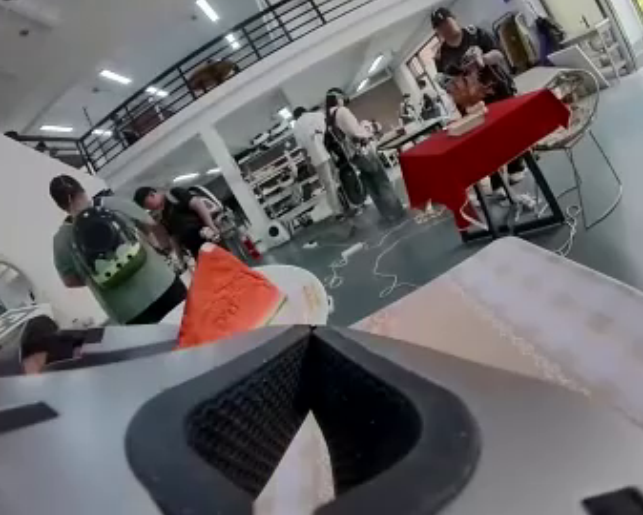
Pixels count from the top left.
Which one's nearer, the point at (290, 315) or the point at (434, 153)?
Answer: the point at (290, 315)
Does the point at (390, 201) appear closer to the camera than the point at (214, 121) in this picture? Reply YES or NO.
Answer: YES
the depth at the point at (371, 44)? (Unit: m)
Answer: about 4.25 meters
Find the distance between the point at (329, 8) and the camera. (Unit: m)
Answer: about 3.63 meters
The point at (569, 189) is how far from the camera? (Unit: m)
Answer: about 1.53 meters
